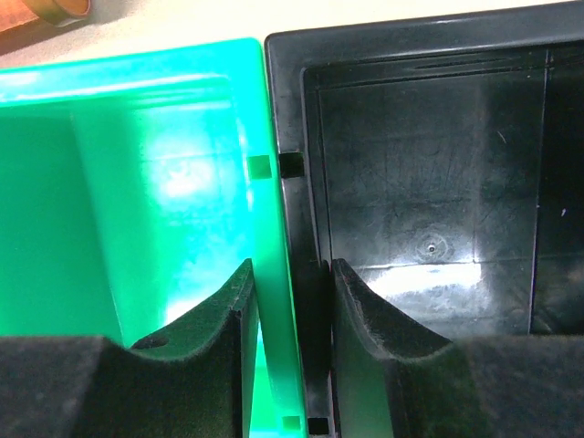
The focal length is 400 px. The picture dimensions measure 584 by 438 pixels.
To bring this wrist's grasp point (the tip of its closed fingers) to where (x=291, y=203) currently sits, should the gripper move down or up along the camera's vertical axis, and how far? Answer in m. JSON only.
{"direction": "up", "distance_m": 0.022}

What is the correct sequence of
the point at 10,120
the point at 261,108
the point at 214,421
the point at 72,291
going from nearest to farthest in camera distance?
the point at 214,421 < the point at 261,108 < the point at 10,120 < the point at 72,291

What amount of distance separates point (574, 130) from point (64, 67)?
18.0cm

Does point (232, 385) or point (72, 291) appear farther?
point (72, 291)

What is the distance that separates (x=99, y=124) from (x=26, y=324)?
92mm

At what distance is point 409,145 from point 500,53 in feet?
0.254

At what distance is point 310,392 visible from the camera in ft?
0.425

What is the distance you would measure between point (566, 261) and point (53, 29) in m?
0.245

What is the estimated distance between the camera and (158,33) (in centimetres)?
18.0

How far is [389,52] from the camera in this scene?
0.103 m

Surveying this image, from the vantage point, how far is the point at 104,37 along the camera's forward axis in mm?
183

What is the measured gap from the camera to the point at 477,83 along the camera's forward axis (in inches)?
6.71

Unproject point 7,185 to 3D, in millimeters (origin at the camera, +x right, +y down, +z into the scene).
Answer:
(-107, -12, 150)

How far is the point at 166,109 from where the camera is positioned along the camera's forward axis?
0.183 metres

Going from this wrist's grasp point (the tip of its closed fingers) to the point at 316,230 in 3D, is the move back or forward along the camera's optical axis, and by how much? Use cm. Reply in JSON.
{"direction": "back", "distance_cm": 3.1}

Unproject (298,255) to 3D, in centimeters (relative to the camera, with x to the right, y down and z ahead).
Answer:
(0.2, 1.1, 11.9)

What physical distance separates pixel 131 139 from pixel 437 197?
0.480 feet

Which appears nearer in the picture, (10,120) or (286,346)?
(286,346)

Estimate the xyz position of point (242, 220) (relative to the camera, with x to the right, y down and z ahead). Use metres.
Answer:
(-0.024, 0.001, 0.191)

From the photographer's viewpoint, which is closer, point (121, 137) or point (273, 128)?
point (273, 128)

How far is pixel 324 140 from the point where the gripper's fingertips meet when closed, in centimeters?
6.6

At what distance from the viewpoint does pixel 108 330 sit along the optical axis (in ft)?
0.659

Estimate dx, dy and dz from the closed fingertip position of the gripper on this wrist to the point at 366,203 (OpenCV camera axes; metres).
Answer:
(0.034, -0.025, 0.040)

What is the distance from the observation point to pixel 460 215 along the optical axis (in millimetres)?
187

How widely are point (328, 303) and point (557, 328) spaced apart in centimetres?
12.4

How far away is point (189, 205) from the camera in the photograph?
193mm

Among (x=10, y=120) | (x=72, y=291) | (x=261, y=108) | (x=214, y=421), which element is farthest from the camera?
(x=72, y=291)
